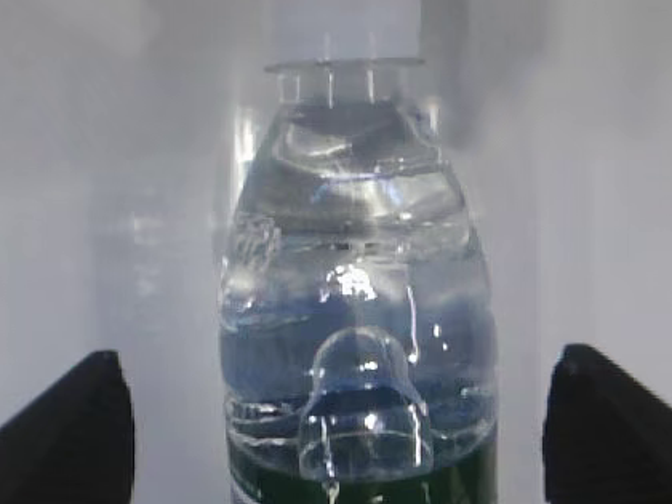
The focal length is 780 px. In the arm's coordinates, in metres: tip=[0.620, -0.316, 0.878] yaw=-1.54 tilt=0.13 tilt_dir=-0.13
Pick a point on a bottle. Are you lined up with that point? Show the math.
Bottle: pixel (356, 268)
Where the gripper would land: (327, 283)
Offset right in the image ≈ 0.005 m
Offset up in the image ≈ 0.003 m
Image right, in the arm's axes = (cos(yaw), sin(yaw)) = (cos(-1.54), sin(-1.54)) = (0.031, -1.000)
Image up, in the arm's axes = (-sin(yaw), cos(yaw)) = (1.000, 0.031)
Move = offset right × image right + offset up × image up = 0.005 × (0.031, -1.000) + 0.003 × (1.000, 0.031) = (0.003, -0.005) m
Target = tip + move = (0.620, -0.316) + (0.003, -0.005) = (0.623, -0.321) m
Length of the move = √(0.003² + (-0.005)²) = 0.006 m
Lined up (within 0.02 m)? 0.006 < 0.02, so yes
